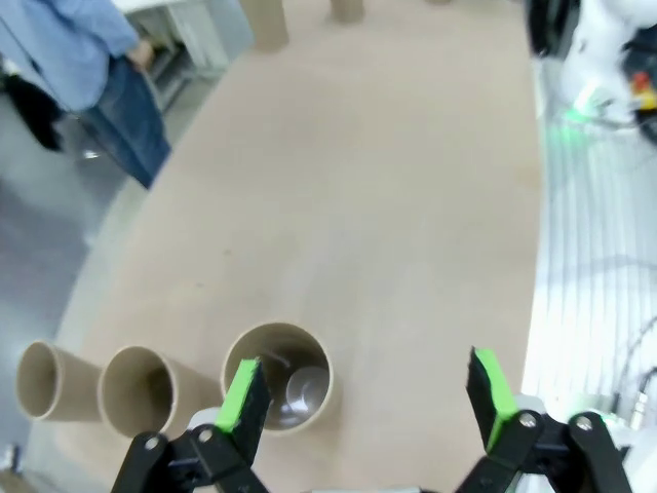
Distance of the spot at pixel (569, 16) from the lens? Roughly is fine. It's 1.40 metres away.
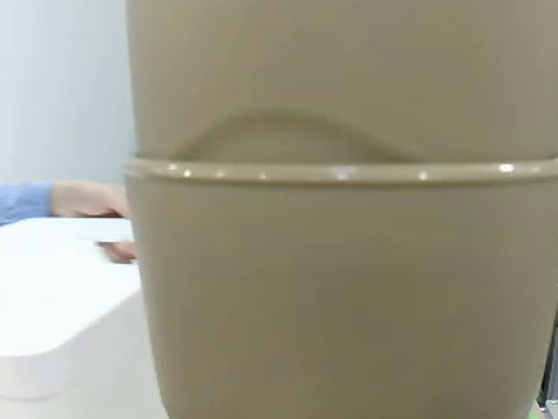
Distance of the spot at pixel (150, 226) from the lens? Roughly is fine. It's 0.08 metres away.
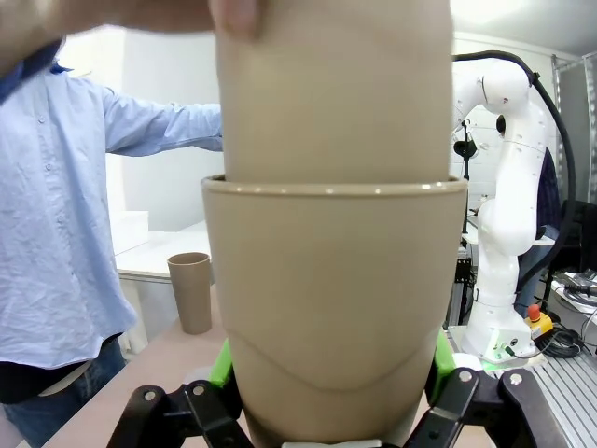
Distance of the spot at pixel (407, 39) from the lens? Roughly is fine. It's 0.06 metres away.
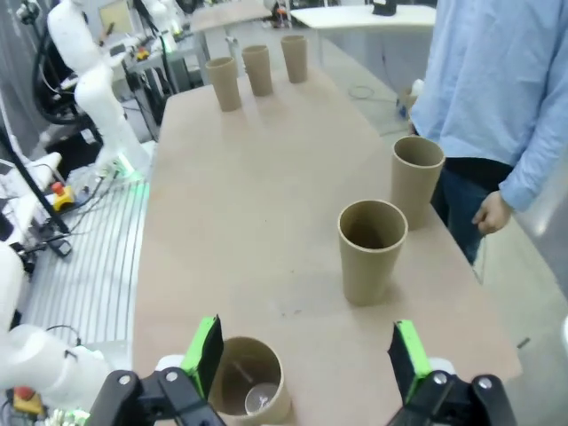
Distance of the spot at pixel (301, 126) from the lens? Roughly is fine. It's 0.84 metres away.
